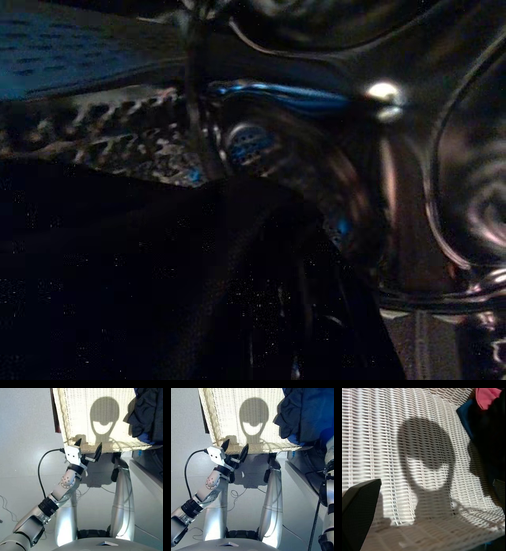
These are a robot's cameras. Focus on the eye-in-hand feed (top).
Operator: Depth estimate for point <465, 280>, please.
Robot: The z-distance from the camera to point <465, 280> is 32.5 cm.
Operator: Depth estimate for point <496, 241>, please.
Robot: The z-distance from the camera to point <496, 241> is 31.1 cm.
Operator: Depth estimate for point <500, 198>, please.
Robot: The z-distance from the camera to point <500, 198> is 29.9 cm.
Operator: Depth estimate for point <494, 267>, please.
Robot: The z-distance from the camera to point <494, 267> is 31.6 cm.
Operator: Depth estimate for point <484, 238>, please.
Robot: The z-distance from the camera to point <484, 238> is 31.6 cm.
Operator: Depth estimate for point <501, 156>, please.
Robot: The z-distance from the camera to point <501, 156> is 28.7 cm.
